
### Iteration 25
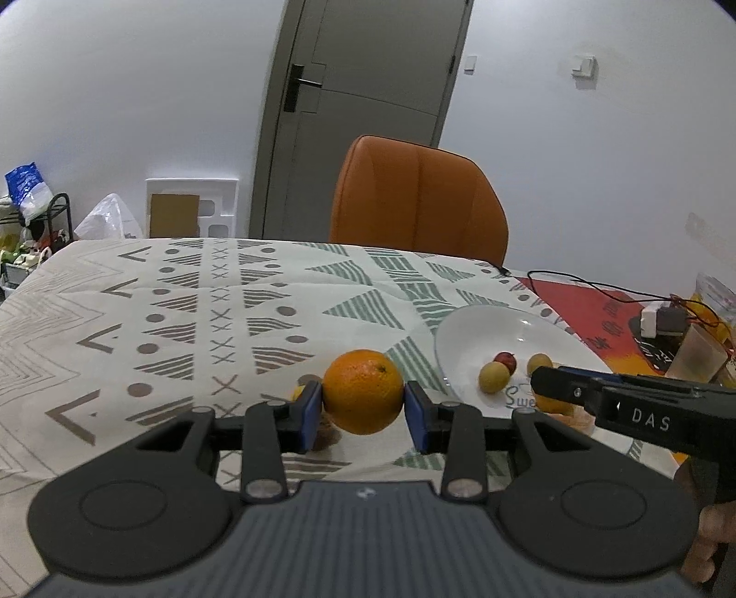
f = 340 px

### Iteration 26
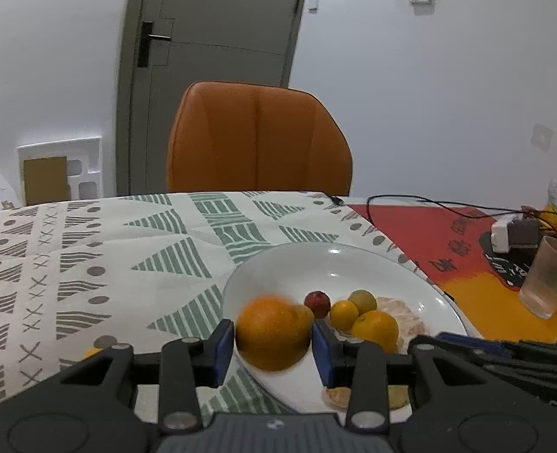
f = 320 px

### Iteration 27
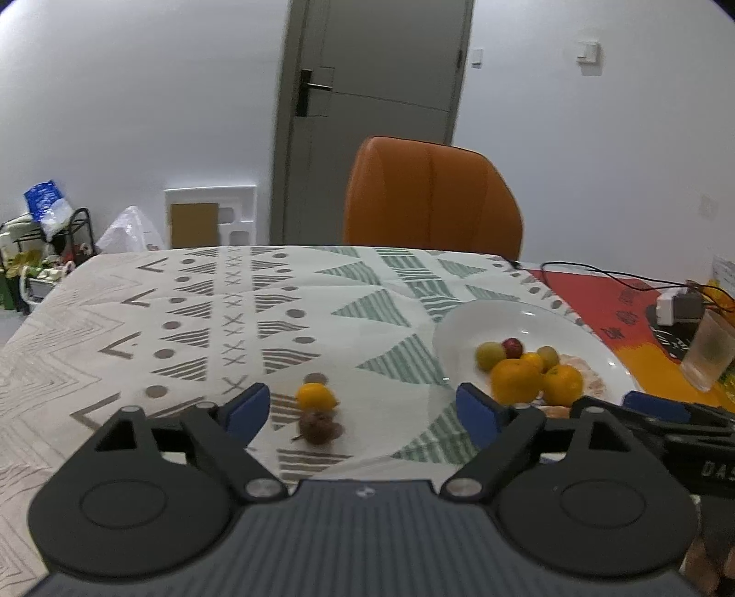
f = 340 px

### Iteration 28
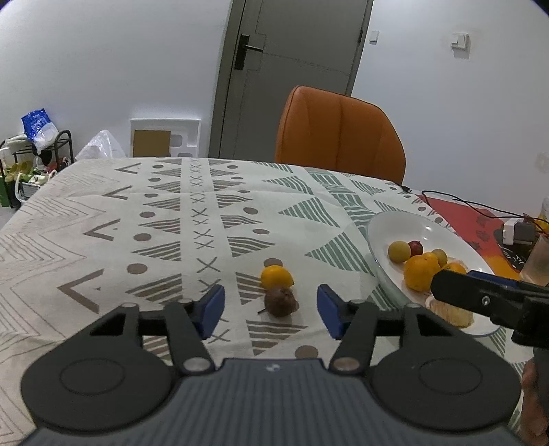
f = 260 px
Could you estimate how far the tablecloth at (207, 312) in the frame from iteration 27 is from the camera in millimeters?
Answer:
319 mm
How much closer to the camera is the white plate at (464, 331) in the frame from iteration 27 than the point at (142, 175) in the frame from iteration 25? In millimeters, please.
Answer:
975 mm
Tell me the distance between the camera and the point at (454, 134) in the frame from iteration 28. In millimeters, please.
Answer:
814 mm
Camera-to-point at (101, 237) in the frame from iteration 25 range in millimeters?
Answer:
1138 mm
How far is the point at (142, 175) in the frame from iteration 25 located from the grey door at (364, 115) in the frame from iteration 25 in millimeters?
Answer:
1101 mm
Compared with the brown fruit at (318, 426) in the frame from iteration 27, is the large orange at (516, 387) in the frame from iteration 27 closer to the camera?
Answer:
No
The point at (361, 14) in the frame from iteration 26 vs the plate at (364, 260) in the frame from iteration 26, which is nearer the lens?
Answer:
The plate at (364, 260) in the frame from iteration 26
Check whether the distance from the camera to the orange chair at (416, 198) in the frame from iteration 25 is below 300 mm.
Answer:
No
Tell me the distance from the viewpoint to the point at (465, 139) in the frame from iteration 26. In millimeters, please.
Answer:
789 mm
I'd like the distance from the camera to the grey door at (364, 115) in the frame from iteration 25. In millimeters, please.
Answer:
1460 mm
